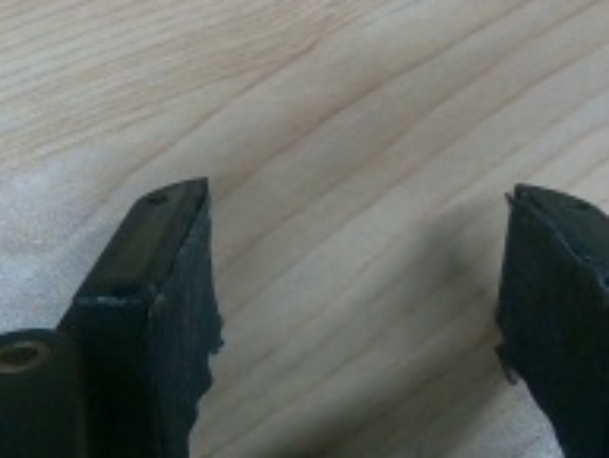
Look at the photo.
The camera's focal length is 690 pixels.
Say the depth of the spot at pixel (244, 371). Give it in inches.

4.2

Could you work out the distance between the spot at pixel (130, 105) and the spot at pixel (244, 371)? Give it in inches.

2.0

Checking: how far is the spot at pixel (336, 260) from the spot at pixel (124, 159)? Give it in inches.

1.6

How far off is the spot at pixel (276, 418) from the spot at pixel (424, 206)? Give it in inches.

1.7

How far from the camera would you say the spot at pixel (124, 159) is? Give it in inches.

4.6

